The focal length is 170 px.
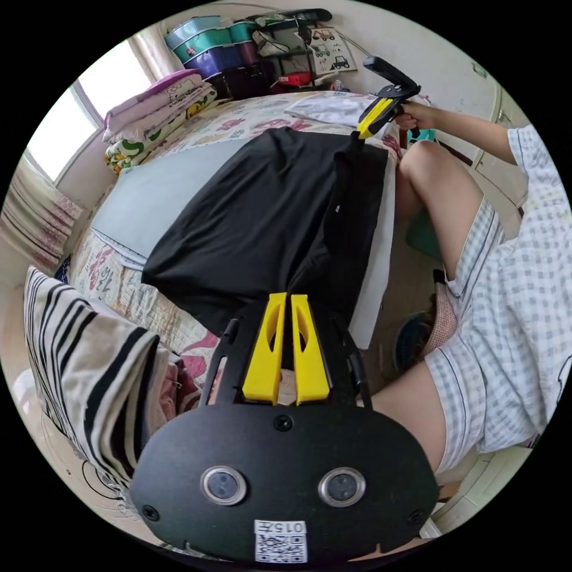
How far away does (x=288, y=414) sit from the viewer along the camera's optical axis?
0.158 ft

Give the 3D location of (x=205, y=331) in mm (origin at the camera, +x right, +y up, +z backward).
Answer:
(-141, -69, -266)

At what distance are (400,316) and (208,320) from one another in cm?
81.4

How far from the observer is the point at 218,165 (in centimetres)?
40.2

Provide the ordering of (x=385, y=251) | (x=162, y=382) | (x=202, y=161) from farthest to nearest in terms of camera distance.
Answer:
(x=202, y=161) → (x=385, y=251) → (x=162, y=382)

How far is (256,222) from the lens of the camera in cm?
28.1

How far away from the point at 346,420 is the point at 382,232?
30.4cm

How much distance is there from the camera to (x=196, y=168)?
0.425m

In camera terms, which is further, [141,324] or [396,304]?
[396,304]

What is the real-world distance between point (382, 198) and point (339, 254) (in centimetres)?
18.4

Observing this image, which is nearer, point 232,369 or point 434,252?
point 232,369

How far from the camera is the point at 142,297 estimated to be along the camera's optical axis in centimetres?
33.3

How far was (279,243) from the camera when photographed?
26.4cm

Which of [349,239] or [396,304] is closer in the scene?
[349,239]

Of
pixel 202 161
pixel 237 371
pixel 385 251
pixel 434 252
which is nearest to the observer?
pixel 237 371

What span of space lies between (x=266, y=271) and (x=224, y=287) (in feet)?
0.236

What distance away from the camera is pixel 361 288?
0.796 feet

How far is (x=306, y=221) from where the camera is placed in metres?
0.268

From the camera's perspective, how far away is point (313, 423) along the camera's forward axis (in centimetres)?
4.5

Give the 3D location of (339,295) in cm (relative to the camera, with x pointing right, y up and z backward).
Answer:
(7.6, -0.5, -23.7)

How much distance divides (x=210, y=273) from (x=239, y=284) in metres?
0.059

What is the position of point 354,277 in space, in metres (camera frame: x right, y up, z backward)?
(0.102, 0.021, -0.238)

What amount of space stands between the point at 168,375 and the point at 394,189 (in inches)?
22.42
